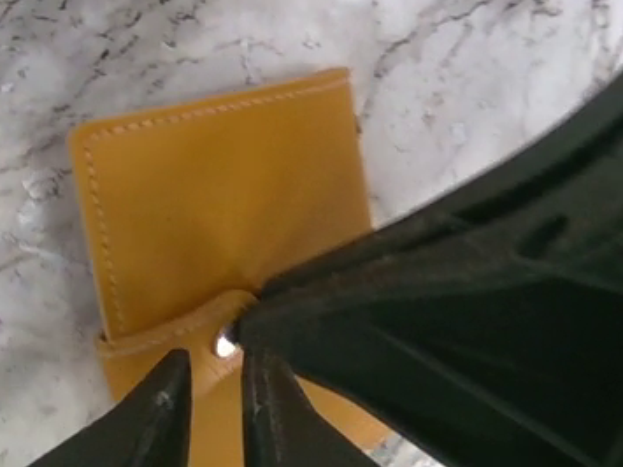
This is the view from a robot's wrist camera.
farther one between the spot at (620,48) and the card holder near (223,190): the spot at (620,48)
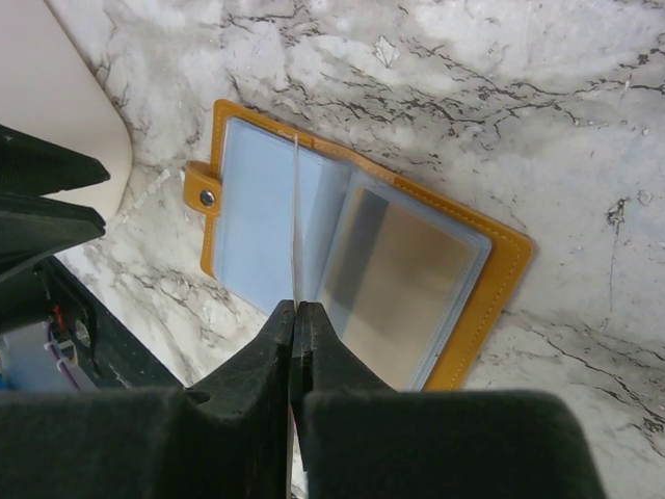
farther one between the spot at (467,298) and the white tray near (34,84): the white tray near (34,84)
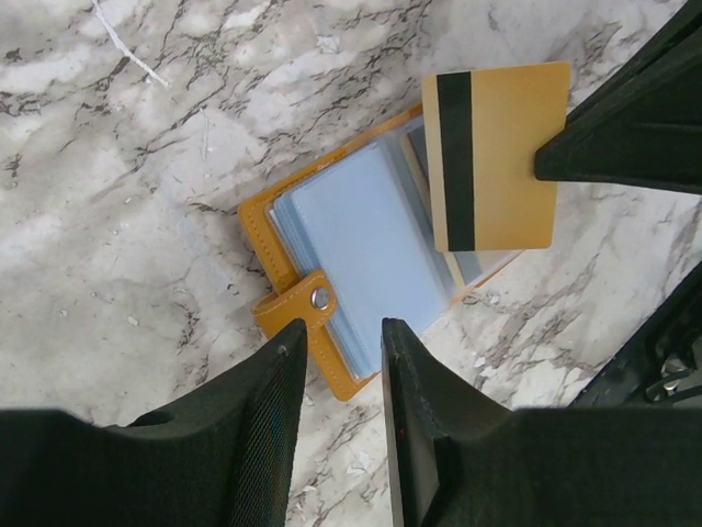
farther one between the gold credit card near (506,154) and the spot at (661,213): the spot at (661,213)
